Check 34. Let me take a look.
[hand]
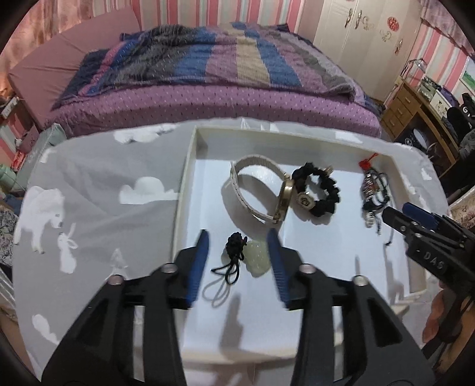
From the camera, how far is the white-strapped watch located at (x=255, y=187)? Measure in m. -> 0.210 metres
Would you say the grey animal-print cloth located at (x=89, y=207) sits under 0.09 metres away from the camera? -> no
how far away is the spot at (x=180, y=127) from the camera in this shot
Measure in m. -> 0.244 metres
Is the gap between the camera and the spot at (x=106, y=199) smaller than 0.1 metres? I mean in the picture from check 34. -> no
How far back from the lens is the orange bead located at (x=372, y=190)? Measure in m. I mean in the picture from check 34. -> 0.217 metres
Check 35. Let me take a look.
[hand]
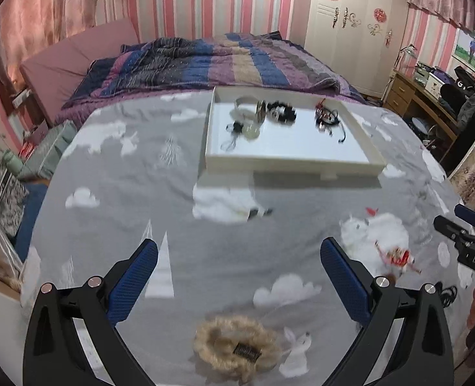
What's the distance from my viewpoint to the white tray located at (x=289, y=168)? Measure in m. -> 0.295 metres
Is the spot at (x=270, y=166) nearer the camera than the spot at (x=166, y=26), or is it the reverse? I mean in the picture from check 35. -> the spot at (x=270, y=166)
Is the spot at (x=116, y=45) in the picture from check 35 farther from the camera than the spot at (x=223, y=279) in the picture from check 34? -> yes
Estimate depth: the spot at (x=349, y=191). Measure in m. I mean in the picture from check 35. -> 0.292 metres
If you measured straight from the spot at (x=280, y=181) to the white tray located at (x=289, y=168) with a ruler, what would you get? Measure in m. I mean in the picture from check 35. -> 0.025 metres
